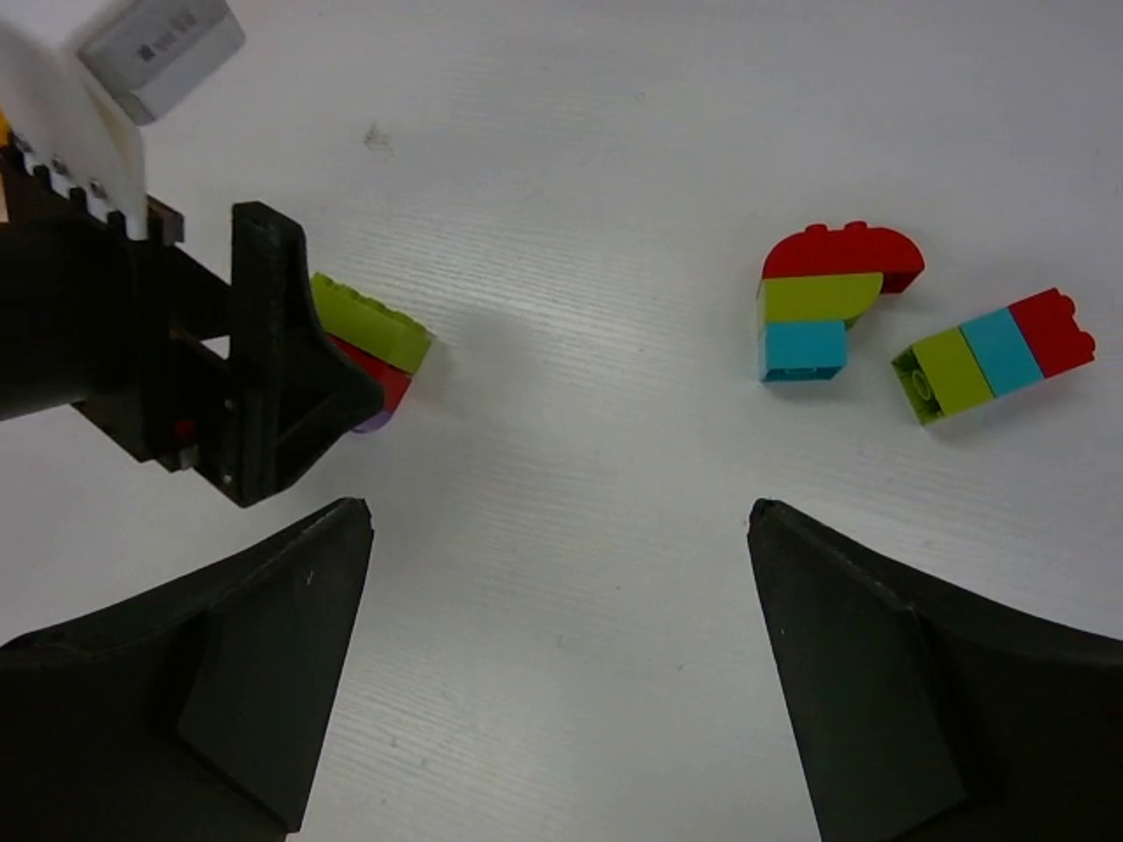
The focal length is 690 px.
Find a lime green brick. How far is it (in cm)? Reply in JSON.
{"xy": [353, 316], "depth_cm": 31.9}
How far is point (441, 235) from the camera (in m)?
0.350
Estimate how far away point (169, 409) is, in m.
0.225
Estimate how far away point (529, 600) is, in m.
0.317
